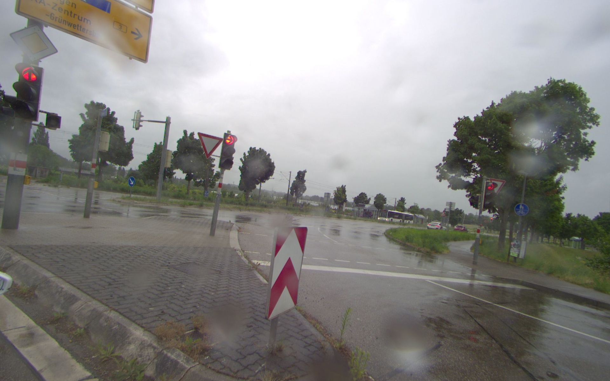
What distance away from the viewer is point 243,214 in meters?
23.1

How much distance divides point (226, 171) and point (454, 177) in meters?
16.2

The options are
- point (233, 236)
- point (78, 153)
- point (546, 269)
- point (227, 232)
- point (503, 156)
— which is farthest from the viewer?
point (78, 153)

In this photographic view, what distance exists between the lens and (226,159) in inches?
393

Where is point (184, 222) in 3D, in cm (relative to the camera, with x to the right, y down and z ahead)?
(-479, 88, 1236)

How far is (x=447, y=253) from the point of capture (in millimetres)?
15938

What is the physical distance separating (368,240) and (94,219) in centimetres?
1303

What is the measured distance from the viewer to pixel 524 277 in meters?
11.3

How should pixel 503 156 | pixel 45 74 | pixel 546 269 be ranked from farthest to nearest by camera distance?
pixel 503 156 > pixel 546 269 > pixel 45 74

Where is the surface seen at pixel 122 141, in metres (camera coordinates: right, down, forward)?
(-22.45, -6.77, 38.23)

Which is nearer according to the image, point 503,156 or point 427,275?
point 427,275

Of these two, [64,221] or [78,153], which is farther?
[78,153]

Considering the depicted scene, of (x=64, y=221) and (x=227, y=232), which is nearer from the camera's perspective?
(x=64, y=221)

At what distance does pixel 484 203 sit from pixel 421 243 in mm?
4552

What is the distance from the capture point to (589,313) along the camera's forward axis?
7.29m

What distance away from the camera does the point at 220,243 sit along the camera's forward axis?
9173mm

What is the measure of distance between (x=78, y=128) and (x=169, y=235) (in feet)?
120

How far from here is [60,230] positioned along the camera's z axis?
24.5 ft

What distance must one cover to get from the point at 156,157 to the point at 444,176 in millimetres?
50367

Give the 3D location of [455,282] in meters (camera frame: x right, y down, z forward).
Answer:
(4.21, 2.27, 8.85)

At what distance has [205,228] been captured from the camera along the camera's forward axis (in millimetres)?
12012

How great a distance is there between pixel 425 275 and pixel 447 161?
48.1ft

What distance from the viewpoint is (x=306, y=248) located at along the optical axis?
1109 centimetres
